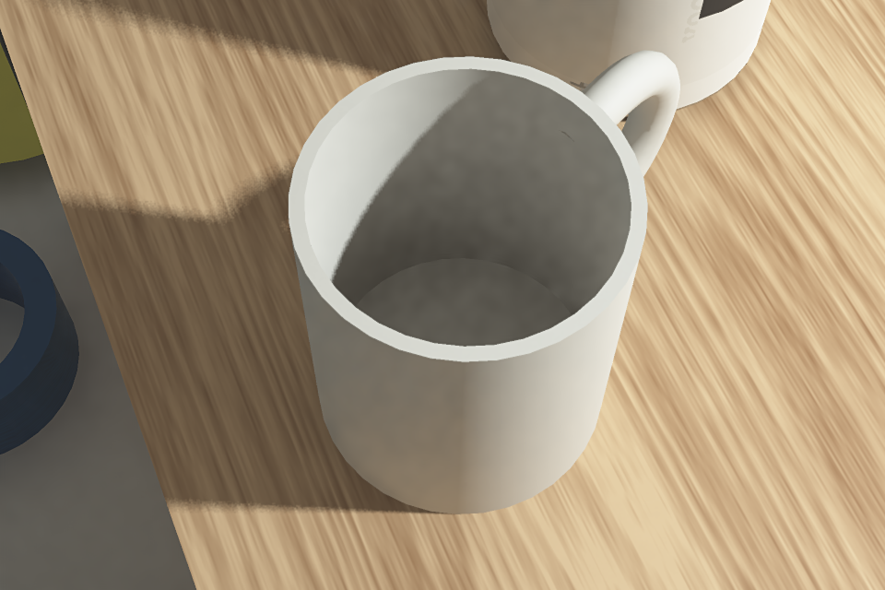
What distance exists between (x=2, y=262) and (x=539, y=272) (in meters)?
0.408

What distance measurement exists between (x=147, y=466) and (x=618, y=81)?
443 millimetres

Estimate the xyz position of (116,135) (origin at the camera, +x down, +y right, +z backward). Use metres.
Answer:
(-0.041, -0.084, -0.364)

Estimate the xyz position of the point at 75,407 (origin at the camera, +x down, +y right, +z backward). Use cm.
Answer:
(5.5, -17.9, -68.7)

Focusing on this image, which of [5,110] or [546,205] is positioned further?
[5,110]

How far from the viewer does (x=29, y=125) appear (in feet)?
2.468

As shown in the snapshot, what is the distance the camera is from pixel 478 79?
11.01 inches

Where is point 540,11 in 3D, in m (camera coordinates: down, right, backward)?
(-0.069, 0.024, -0.341)

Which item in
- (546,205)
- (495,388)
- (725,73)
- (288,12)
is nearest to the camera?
(495,388)

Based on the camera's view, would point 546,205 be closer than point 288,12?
Yes

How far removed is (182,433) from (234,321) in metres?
0.031

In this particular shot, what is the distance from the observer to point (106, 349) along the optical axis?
70.2cm

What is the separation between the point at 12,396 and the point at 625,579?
0.409 meters

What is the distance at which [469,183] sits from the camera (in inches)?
12.32

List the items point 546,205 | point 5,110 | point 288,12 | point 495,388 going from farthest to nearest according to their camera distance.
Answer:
1. point 5,110
2. point 288,12
3. point 546,205
4. point 495,388

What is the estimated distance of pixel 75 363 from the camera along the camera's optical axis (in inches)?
27.25

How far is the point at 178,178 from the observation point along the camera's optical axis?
0.358 m

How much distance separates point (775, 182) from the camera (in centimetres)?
35.8

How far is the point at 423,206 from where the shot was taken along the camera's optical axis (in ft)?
1.047

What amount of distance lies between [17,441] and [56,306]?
0.228ft

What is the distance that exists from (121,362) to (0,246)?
370 mm

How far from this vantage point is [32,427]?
673mm
